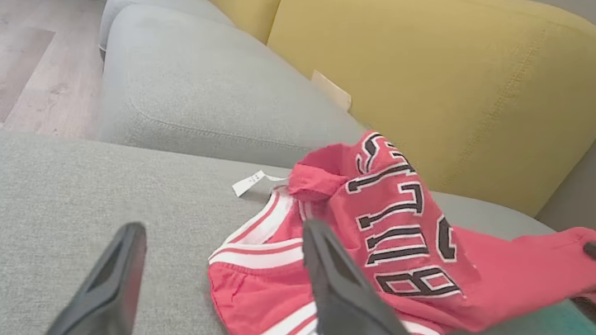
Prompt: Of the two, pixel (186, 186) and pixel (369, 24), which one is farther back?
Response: pixel (369, 24)

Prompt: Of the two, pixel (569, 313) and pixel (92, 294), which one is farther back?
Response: pixel (569, 313)

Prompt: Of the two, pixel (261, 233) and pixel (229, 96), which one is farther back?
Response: pixel (229, 96)

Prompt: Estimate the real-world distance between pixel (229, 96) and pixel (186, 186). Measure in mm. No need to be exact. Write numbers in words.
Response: four hundred six millimetres

